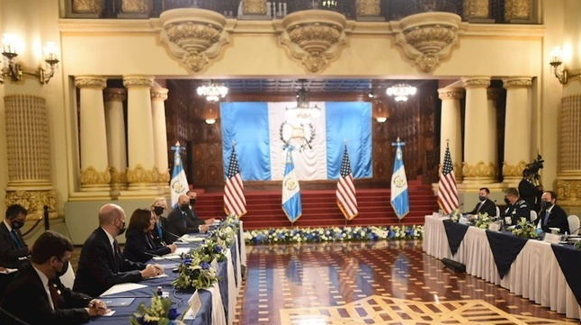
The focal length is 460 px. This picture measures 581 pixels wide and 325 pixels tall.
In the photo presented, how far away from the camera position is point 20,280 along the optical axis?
264cm

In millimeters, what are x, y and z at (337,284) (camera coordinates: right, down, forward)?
(716, 1842, 6860)

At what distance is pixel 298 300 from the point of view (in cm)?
609

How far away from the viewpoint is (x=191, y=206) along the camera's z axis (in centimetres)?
906

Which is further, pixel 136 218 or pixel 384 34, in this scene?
pixel 384 34

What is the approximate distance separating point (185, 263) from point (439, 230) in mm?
6273

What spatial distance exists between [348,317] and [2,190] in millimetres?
8490

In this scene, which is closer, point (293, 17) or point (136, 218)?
point (136, 218)

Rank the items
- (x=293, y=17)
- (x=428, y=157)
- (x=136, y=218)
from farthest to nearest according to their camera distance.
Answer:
(x=428, y=157)
(x=293, y=17)
(x=136, y=218)

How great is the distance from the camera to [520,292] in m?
5.99

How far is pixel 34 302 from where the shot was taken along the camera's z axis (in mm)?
2621

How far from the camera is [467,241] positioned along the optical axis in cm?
761

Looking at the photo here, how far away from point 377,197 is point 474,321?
342 inches

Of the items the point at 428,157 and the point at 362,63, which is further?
the point at 428,157

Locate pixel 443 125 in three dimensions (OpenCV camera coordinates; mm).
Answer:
(4333, -1039, 12827)

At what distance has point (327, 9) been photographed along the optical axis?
10.4 m

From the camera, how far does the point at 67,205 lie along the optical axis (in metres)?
10.3

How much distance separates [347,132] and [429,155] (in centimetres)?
351

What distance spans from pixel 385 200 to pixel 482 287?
7.04 meters

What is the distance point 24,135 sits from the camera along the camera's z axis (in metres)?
9.75

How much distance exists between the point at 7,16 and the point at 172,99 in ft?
19.9

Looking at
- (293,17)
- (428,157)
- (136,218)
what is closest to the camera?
(136,218)

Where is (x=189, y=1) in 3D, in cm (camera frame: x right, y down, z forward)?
(-214, -343, 1022)
